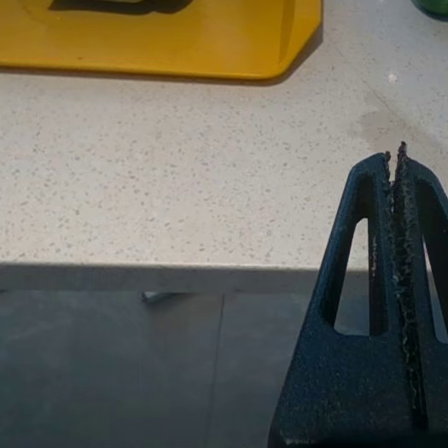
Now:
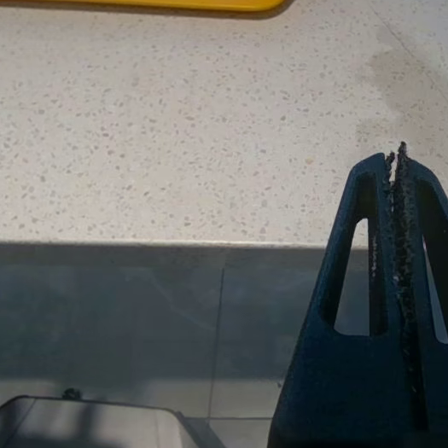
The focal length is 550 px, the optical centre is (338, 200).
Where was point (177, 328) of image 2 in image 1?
[170, 400]
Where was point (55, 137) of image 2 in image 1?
[89, 179]
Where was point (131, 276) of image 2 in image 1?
[127, 348]
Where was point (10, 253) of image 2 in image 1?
[45, 275]
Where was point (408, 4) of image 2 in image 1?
[391, 74]
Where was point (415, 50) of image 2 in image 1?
[397, 111]
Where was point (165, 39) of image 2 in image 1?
[184, 101]
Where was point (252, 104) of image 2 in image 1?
[258, 153]
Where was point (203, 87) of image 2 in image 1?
[217, 139]
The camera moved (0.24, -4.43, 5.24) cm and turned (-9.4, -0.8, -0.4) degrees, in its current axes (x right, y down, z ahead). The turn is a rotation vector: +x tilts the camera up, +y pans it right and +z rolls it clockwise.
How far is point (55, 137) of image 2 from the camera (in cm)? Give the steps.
In image 1: (89, 179)
Lens distortion: small
With the camera's turn undone = (89, 179) rotated by (9.4, 0.8, 0.4) degrees = (94, 86)
Disparity in y = 86 - 137 = -51 px
Pixels from centre = 86 - 200 = -114 px
Depth = (focal length * move down - pixels from centre * move ahead) / disparity = (550 * (-4.43) - (-114) * 5.24) / (-51) = (-2436.5 - (-597.36)) / (-51) = -1839.14 / (-51) = 36.1 cm
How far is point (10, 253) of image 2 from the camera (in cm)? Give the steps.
In image 1: (45, 275)
Lens distortion: small
With the camera's turn undone = (45, 275) rotated by (9.4, 0.8, 0.4) degrees = (57, 182)
Disparity in y = 182 - 253 = -71 px
Pixels from centre = 182 - 200 = -18 px
Depth = (focal length * move down - pixels from centre * move ahead) / disparity = (550 * (-4.43) - (-18) * 5.24) / (-71) = (-2436.5 - (-94.32)) / (-71) = -2342.18 / (-71) = 33.0 cm
